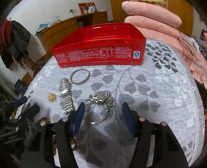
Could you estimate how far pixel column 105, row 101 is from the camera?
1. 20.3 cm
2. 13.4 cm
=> 2.
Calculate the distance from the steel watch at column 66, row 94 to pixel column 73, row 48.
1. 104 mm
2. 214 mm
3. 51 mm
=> 1.
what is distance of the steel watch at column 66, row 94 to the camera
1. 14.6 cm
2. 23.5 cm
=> 1.
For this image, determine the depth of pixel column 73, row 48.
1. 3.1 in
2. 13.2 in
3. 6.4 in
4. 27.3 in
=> 3.
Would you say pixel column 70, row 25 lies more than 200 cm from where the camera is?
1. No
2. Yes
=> 1.
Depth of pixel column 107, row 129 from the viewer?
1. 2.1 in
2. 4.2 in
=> 2.
